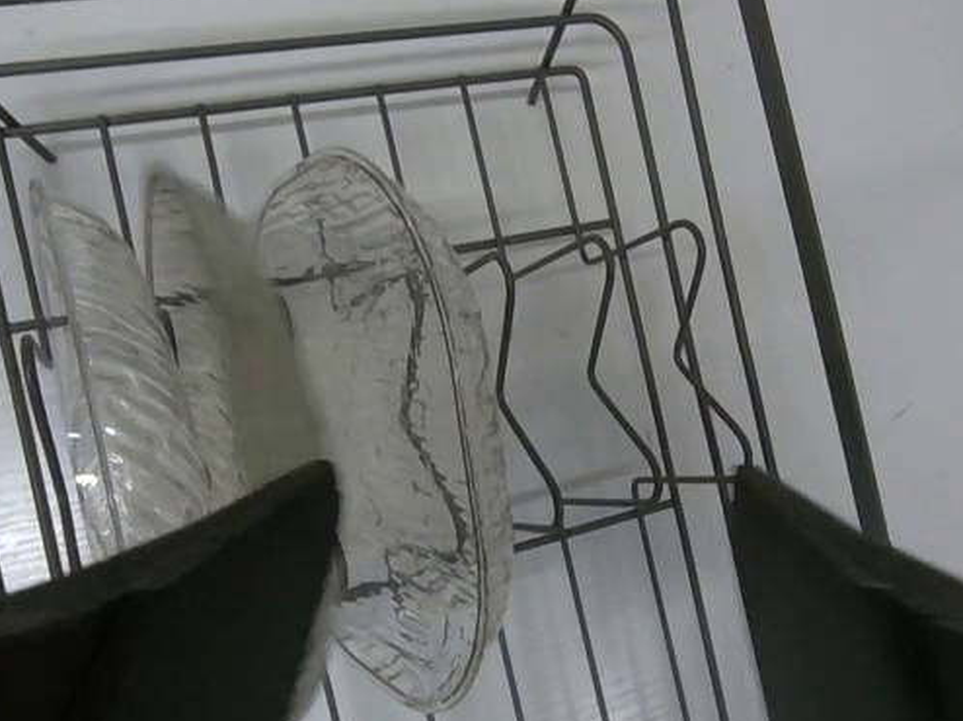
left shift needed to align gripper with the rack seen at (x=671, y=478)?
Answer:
no
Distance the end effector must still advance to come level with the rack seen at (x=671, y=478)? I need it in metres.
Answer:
approximately 0.089 m
